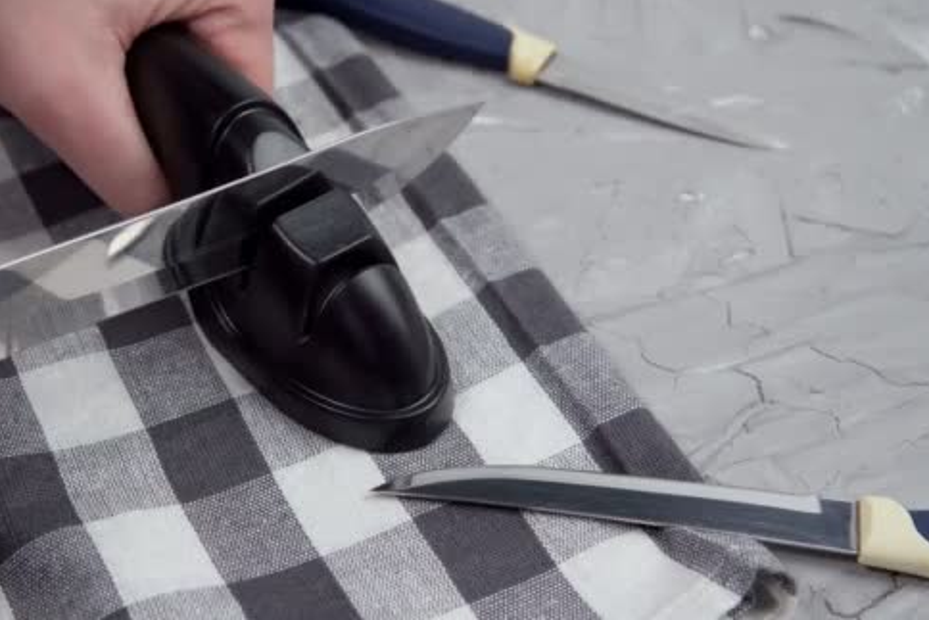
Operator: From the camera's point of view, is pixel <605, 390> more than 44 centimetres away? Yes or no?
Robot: Yes.
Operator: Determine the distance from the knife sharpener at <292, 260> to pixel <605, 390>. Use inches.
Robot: 4.8
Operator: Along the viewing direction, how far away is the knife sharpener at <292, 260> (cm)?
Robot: 62.5
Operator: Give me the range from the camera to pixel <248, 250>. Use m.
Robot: 0.639
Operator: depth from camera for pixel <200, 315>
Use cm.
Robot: 68.1
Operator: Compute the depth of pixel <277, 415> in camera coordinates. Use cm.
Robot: 66.1
